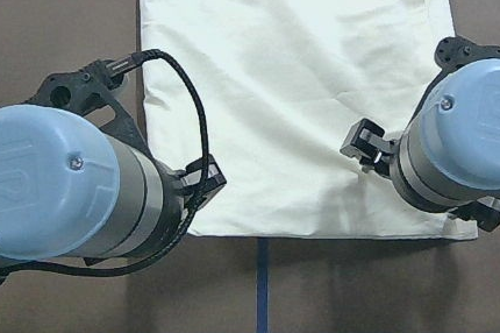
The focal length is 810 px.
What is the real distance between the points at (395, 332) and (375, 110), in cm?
21.4
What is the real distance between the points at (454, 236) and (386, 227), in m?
0.068
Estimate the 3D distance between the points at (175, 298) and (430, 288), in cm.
24.4
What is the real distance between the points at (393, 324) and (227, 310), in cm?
15.7
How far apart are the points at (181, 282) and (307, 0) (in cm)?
31.5
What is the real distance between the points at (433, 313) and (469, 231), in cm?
8.6
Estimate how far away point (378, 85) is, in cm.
84.0
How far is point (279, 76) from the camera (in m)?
0.845
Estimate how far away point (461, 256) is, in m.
0.789
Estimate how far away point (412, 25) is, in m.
0.861
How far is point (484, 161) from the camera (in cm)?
46.9
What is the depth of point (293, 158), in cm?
79.8
